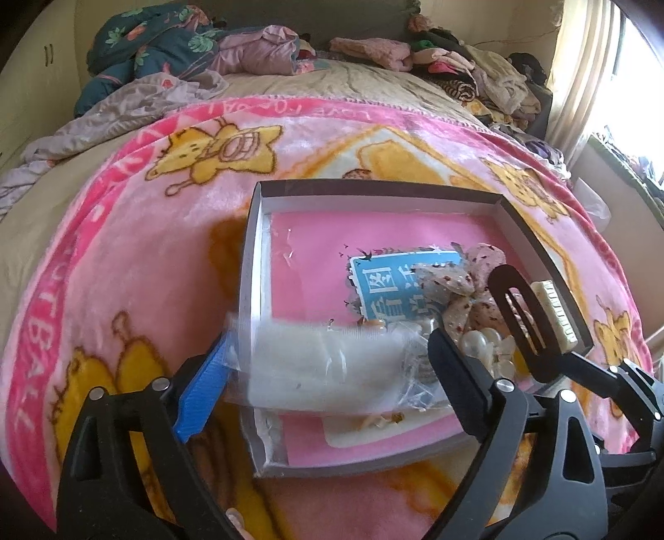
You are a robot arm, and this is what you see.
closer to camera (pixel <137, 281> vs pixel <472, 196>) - Pixel <137, 281>.
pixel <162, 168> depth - 288 millimetres.
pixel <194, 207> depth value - 240 millimetres.
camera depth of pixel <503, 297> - 169 millimetres.
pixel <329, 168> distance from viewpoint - 306 millimetres.
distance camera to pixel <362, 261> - 220 millimetres.
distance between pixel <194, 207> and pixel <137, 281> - 101 millimetres.
